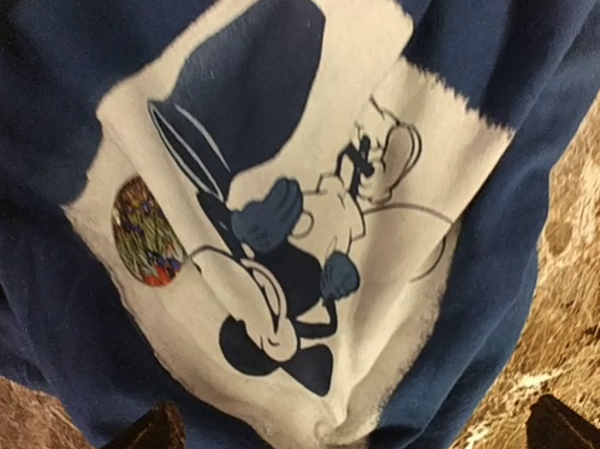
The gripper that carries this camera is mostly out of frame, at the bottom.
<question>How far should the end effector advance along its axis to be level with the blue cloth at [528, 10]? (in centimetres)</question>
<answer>8.9</answer>
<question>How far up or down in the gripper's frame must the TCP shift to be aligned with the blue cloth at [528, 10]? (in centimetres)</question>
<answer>up: 10.1</answer>
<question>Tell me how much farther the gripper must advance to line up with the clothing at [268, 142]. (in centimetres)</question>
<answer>6.5</answer>
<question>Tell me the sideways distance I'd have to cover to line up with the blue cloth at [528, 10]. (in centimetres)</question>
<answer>right: 6.5</answer>
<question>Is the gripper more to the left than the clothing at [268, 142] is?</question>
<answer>Nope</answer>
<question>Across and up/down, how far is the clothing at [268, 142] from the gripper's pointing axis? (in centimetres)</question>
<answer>left: 2.8, then up: 5.4</answer>
